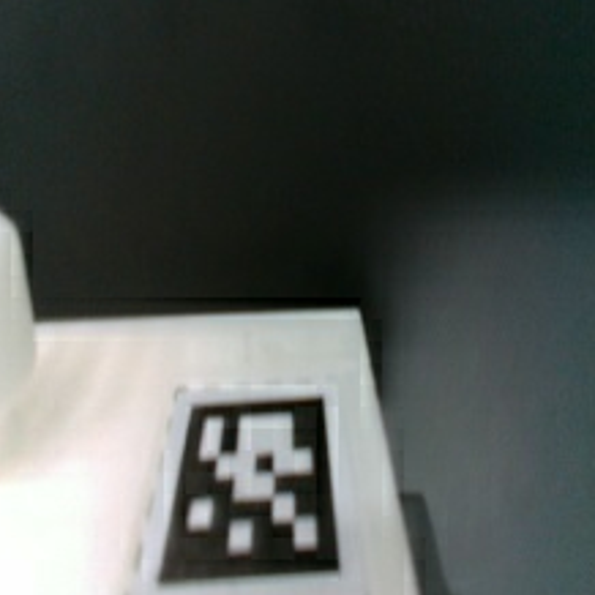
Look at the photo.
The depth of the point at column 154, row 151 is 86 millimeters.
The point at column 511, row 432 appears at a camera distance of 99 millimeters.
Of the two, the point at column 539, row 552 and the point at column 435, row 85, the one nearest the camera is the point at column 435, row 85.
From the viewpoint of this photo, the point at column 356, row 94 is 83 millimeters away.
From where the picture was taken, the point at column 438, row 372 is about 96 millimeters away.
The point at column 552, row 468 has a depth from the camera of 101 millimeters.
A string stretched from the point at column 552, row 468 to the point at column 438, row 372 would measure 32 millimeters.
